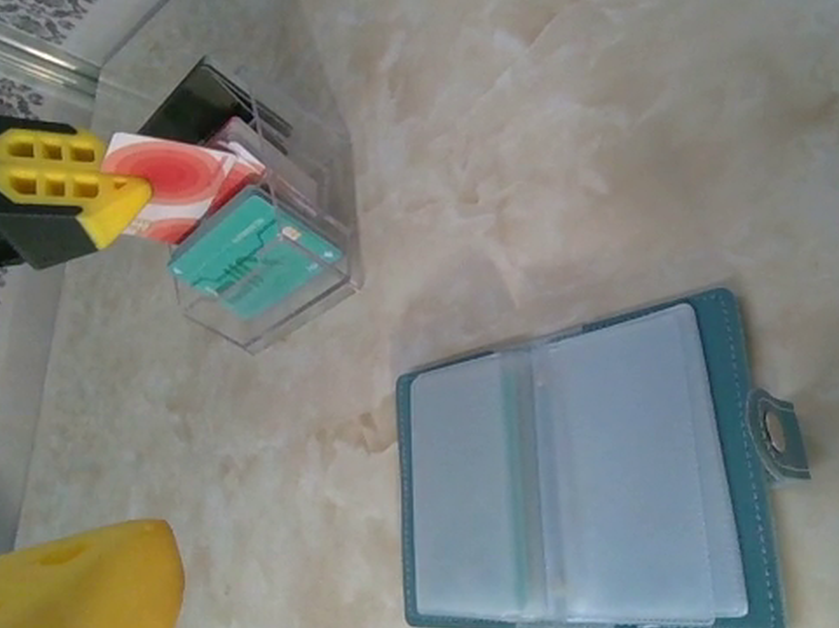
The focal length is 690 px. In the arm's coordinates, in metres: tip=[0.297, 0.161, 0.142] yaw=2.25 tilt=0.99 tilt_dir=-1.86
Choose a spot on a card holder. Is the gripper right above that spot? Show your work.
Card holder: pixel (586, 473)
Going straight down, the gripper lands at: (832, 533)
Error right in the image ~ -0.075 m
Error up in the image ~ 0.019 m
Image right, in the arm's axes = (cos(yaw), sin(yaw)) = (cos(2.25), sin(2.25)) = (-0.628, 0.778)
Image up, in the arm's axes = (-sin(yaw), cos(yaw)) = (-0.778, -0.628)
Move = error right * image right + error up * image up = -0.075 * (-0.628, 0.778) + 0.019 * (-0.778, -0.628) = (0.032, -0.070) m
Goal = tip + move = (0.297, 0.161) + (0.032, -0.070) = (0.329, 0.091) m
Length of the move = sqrt(0.032**2 + (-0.070)**2) = 0.077 m
Lined up (within 0.02 m)? 0.077 >= 0.02, so no
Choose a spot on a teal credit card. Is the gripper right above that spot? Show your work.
Teal credit card: pixel (253, 253)
Going straight down, the gripper lands at: (832, 533)
Error right in the image ~ -0.260 m
Error up in the image ~ 0.138 m
Image right, in the arm's axes = (cos(yaw), sin(yaw)) = (cos(2.25), sin(2.25)) = (-0.628, 0.778)
Image up, in the arm's axes = (-sin(yaw), cos(yaw)) = (-0.778, -0.628)
Move = error right * image right + error up * image up = -0.260 * (-0.628, 0.778) + 0.138 * (-0.778, -0.628) = (0.056, -0.289) m
Goal = tip + move = (0.297, 0.161) + (0.056, -0.289) = (0.353, -0.128) m
Length of the move = sqrt(0.056**2 + (-0.289)**2) = 0.294 m
Lined up (within 0.02 m)? 0.294 >= 0.02, so no
